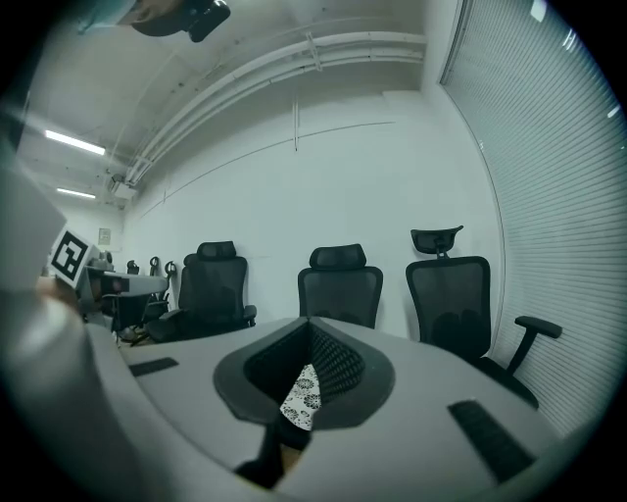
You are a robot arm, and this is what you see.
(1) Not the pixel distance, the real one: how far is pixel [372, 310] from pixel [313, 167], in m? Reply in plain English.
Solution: The vector from pixel [372, 310] to pixel [313, 167] has a length of 1.10 m.
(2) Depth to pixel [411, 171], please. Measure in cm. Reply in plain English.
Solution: Along the camera's viewing axis, pixel [411, 171] is 90 cm out.
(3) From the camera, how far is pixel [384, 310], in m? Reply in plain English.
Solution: The estimated depth of pixel [384, 310] from the camera is 0.93 m.
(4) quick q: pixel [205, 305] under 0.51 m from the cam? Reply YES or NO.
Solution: NO
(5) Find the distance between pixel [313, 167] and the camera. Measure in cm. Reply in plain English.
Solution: The range from the camera to pixel [313, 167] is 111 cm.
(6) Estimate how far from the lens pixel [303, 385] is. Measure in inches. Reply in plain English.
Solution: From where the picture was taken, pixel [303, 385] is about 20 in away.
